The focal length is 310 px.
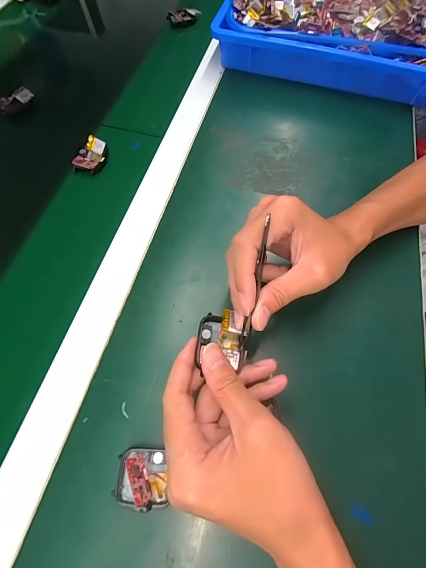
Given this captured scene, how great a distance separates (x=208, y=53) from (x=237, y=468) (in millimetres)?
538

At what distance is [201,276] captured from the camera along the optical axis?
33.5cm

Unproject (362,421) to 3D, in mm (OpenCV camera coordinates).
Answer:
(133, 117, 289)

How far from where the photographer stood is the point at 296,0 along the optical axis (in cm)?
38.8

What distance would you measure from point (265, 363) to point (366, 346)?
0.380ft

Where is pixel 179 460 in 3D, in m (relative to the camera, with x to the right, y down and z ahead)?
(-0.018, 0.099, 0.202)

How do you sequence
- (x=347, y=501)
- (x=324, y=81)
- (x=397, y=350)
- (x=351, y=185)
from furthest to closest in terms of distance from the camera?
(x=324, y=81) > (x=351, y=185) > (x=397, y=350) > (x=347, y=501)

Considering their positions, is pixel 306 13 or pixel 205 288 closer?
pixel 205 288

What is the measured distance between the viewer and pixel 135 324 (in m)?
0.32

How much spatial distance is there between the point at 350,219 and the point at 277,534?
0.23 metres

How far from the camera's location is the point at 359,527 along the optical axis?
0.861ft

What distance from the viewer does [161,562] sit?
26.4 centimetres

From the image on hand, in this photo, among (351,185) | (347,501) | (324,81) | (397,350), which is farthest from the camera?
(324,81)

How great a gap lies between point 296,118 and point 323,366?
34.0cm

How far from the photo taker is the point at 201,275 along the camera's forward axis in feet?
1.10

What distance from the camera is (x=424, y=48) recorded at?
0.37 metres

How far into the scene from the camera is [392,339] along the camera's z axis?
1.019 feet

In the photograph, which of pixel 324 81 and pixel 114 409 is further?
pixel 324 81

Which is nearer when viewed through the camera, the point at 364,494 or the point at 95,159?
the point at 364,494

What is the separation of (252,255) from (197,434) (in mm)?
119

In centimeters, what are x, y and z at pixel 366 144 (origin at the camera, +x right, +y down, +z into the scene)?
(21.2, -19.3, 38.8)

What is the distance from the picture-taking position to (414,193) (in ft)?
0.95

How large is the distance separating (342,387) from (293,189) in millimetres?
224
